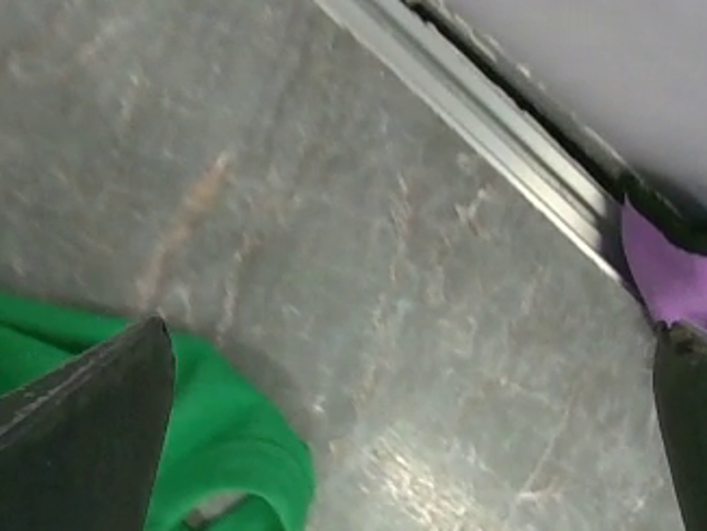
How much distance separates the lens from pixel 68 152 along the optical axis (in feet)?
1.286

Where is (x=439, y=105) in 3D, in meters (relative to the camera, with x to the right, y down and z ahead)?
(0.043, -0.080, 0.417)

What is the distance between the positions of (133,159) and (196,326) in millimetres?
82

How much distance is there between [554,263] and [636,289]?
0.147ft

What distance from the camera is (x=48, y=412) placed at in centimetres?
10.6

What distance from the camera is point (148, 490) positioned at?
0.140 m

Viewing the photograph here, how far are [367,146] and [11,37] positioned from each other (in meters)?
0.169

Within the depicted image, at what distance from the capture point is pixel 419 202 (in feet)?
1.338

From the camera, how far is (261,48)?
0.408 metres

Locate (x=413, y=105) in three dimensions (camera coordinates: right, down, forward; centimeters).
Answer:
(3.0, -7.9, 41.5)

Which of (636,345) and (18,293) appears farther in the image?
(636,345)

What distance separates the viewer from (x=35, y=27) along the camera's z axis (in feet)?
1.304

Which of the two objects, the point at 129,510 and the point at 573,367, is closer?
the point at 129,510

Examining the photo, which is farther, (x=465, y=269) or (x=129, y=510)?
(x=465, y=269)

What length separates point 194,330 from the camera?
0.388 m

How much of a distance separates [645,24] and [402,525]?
0.791 ft

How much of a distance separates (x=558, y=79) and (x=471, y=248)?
91 millimetres

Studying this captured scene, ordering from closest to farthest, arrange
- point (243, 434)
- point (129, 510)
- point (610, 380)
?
point (129, 510) < point (243, 434) < point (610, 380)

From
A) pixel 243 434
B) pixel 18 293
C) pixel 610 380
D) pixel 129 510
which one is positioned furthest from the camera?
pixel 610 380

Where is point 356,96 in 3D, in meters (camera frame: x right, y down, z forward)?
(0.002, -0.082, 0.411)

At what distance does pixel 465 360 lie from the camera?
400mm

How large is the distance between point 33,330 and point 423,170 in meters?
0.189

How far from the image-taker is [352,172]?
406mm
